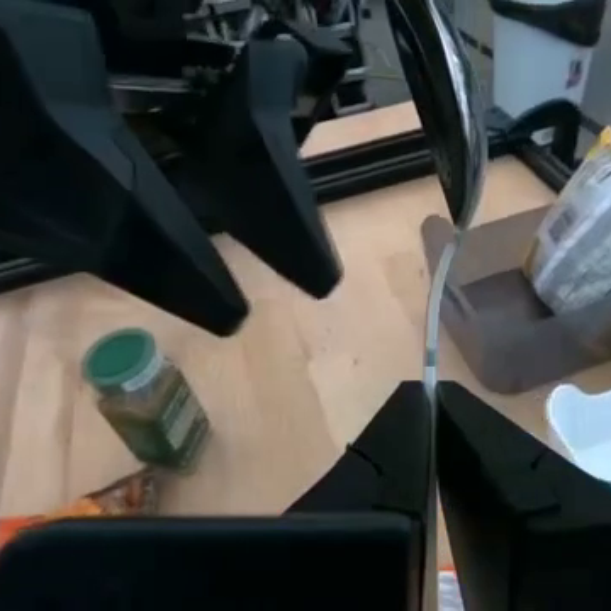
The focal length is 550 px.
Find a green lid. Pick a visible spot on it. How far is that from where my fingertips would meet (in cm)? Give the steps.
Where the fingertips would meet: at (427, 402), depth ≈ 10.9 cm
Green lid: at (121, 357), depth ≈ 32.4 cm
Ahead = object depth − fingertip depth = 32.4 − 10.9 = 21.5 cm
Right of the fingertips ≈ -16.1 cm
Down from the fingertips ≈ 1.0 cm
Distance = √(ahead² + right² + down²) = √(21.5² + (-16.1)² + 1.0²) = 26.9 cm
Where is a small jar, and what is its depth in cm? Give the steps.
Pixel: (151, 408)
Edge pixels: (114, 426), (182, 373)
Size in the image = √((182 − 114)² + (426 − 373)²) = 86 px
Physical size ≈ 5.1 cm
Distance from the camera = focal length × physical size ÷ size in the image = 550 × 5.1 ÷ 86 = 32.6 cm
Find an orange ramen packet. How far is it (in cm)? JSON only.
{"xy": [128, 498], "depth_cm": 36.4}
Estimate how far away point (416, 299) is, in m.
0.484
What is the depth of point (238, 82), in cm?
16.1
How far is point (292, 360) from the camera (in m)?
0.449
